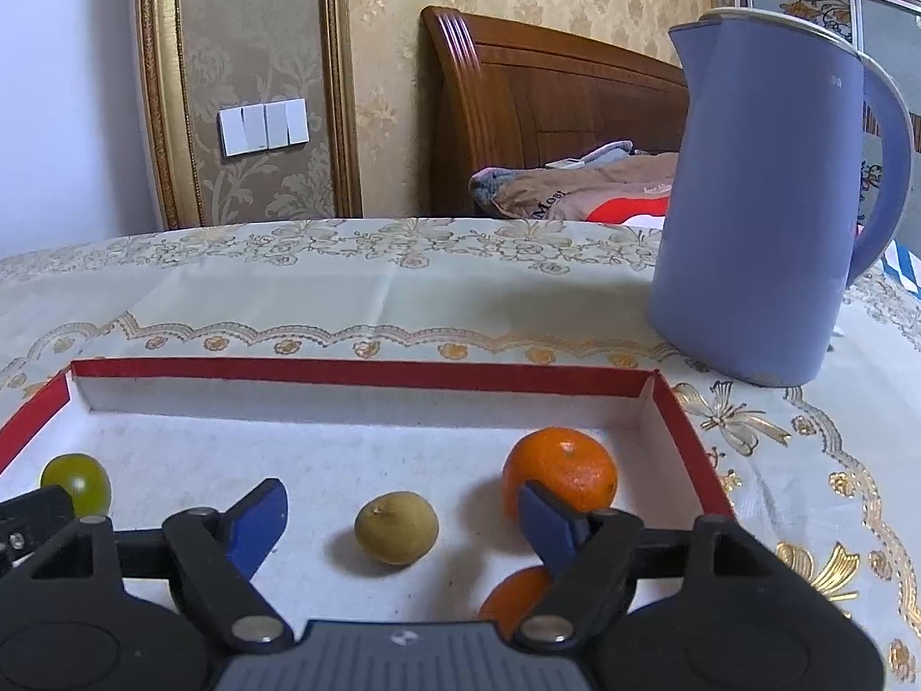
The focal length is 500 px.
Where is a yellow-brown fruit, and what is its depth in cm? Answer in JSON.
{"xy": [396, 527], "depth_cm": 16.5}
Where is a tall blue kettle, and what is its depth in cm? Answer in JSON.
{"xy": [767, 199], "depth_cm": 22.0}
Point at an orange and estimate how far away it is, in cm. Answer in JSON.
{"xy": [559, 470], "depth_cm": 16.9}
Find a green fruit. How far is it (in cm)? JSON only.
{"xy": [75, 482], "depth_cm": 17.4}
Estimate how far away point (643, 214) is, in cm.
92.1
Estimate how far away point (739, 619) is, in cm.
4.9
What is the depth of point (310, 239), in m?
0.493
